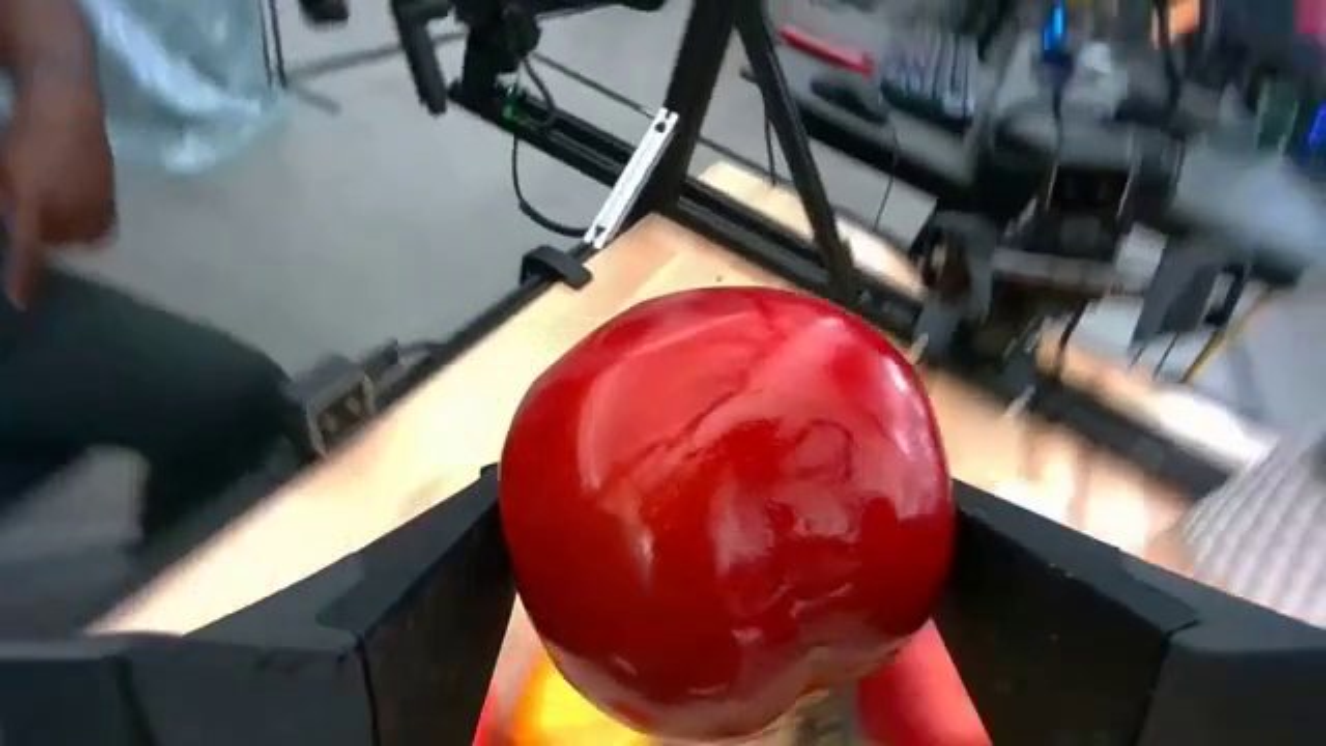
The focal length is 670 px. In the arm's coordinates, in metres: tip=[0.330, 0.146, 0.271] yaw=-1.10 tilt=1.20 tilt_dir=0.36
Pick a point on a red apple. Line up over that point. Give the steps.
Red apple: at (724, 508)
Spot straight below the gripper: (724, 490)
Gap right in the image ≈ -0.011 m
Gap up in the image ≈ -0.024 m
Image right, in the arm's axes = (cos(yaw), sin(yaw)) = (cos(-1.10), sin(-1.10)) = (0.454, -0.891)
Image up, in the arm's axes = (-sin(yaw), cos(yaw)) = (0.891, 0.454)
Move = gap right × image right + gap up × image up = -0.011 × (0.454, -0.891) + (-0.024) × (0.891, 0.454) = (-0.026, -0.001) m
Target = tip + move = (0.330, 0.146) + (-0.026, -0.001) = (0.304, 0.145) m
Length of the move = √((-0.026)² + (-0.001)²) = 0.026 m
Lined up before the move (within 0.02 m)? 0.026 ≥ 0.02, so no
